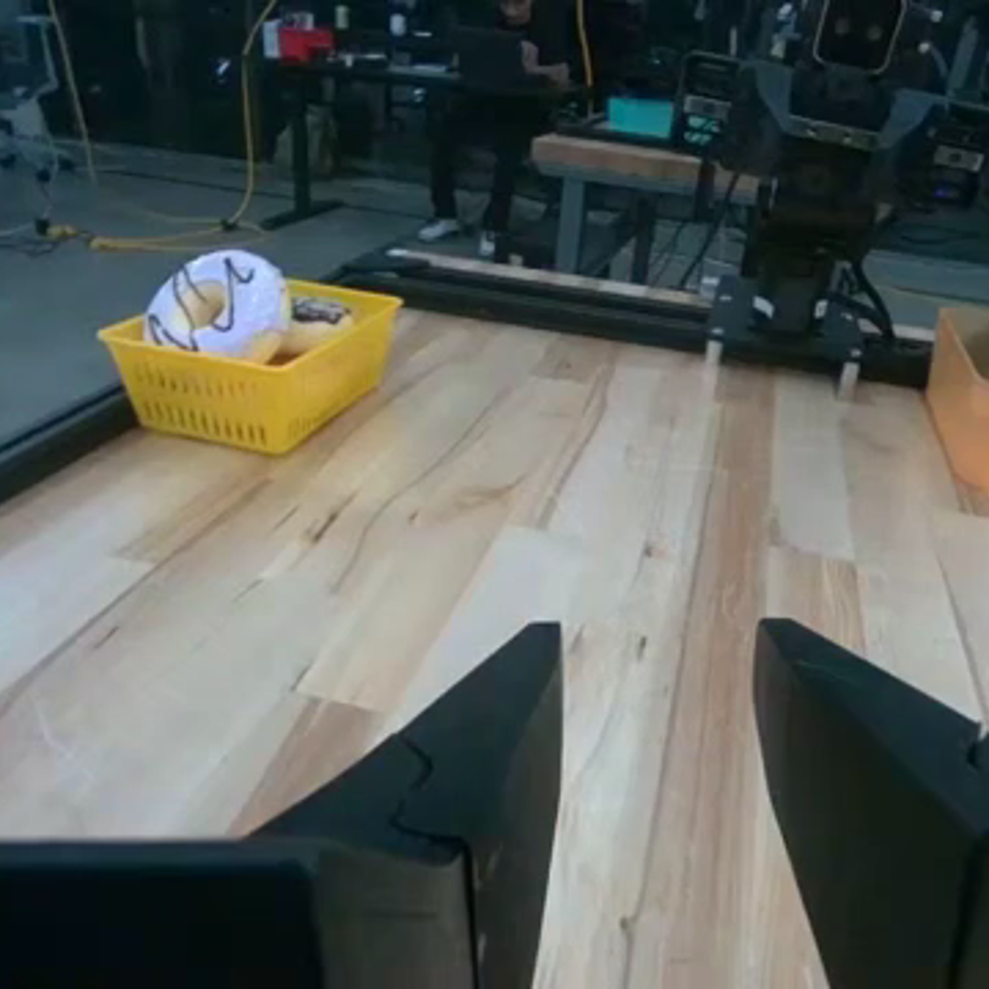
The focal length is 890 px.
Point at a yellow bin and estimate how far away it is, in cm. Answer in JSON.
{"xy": [256, 407], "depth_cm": 47.8}
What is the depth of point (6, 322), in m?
2.908
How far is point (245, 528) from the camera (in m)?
0.427
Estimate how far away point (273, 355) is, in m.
0.521
